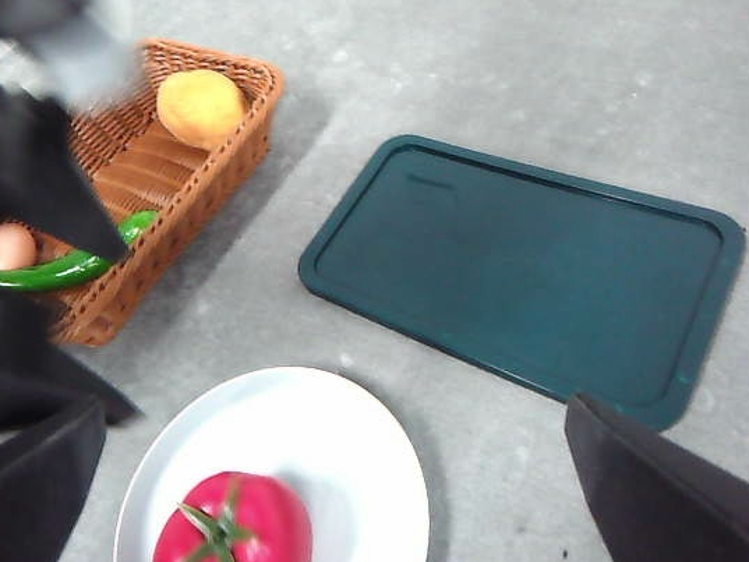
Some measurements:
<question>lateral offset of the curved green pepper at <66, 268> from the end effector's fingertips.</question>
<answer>20.5 centimeters to the left</answer>
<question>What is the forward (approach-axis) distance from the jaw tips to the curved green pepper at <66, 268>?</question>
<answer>~34.4 centimeters</answer>
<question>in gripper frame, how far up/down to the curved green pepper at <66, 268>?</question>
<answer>10.5 centimeters down</answer>
